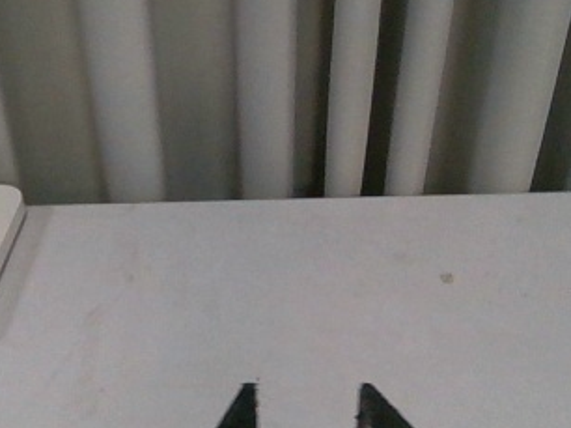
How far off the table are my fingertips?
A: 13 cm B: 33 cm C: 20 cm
C
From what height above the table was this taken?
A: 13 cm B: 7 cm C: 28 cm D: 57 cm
C
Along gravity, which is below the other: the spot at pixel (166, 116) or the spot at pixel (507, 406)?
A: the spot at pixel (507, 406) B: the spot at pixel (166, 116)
A
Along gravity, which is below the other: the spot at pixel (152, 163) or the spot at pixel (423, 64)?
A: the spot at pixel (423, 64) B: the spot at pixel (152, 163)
B
